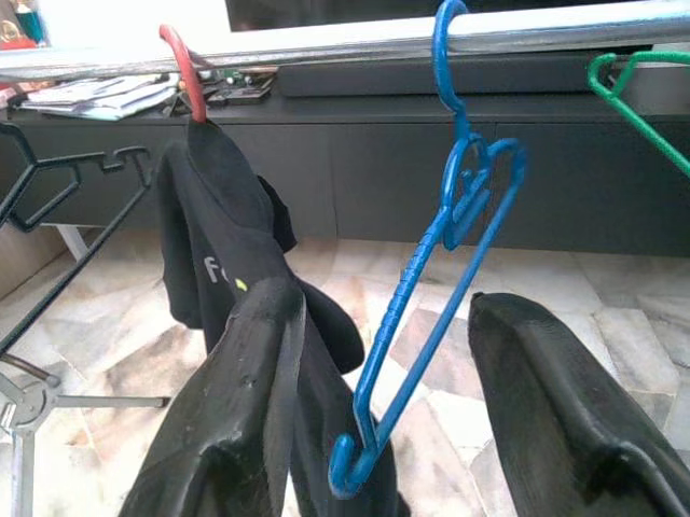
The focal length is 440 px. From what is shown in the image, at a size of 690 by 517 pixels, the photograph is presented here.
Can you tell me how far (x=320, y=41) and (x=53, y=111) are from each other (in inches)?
48.65

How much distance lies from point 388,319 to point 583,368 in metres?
0.108

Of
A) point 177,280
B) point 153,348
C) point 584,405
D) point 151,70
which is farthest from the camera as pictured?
point 153,348

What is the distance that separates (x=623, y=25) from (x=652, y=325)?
3.832 ft

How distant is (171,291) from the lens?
21.80 inches

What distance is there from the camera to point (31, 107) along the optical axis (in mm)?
1161

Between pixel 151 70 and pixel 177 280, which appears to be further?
pixel 177 280

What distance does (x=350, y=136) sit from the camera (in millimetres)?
1004

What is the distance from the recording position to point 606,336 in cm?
112.2

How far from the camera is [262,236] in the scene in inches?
12.04

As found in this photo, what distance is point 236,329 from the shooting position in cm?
7.6

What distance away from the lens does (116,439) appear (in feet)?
3.251

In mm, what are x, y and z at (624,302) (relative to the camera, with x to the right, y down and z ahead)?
(775, 120, 1216)

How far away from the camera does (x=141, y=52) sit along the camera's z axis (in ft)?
0.889

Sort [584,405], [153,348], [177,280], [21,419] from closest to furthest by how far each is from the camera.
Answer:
[584,405]
[177,280]
[21,419]
[153,348]

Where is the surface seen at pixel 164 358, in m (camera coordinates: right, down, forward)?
(-0.491, 0.267, 1.179)

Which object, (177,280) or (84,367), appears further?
(84,367)

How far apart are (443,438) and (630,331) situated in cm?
59.4

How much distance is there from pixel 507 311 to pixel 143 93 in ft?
4.337

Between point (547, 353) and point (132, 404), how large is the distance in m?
1.079

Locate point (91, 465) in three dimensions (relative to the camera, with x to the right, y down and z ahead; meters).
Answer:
(-0.554, 0.448, 0.947)

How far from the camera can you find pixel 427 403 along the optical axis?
101.0 cm
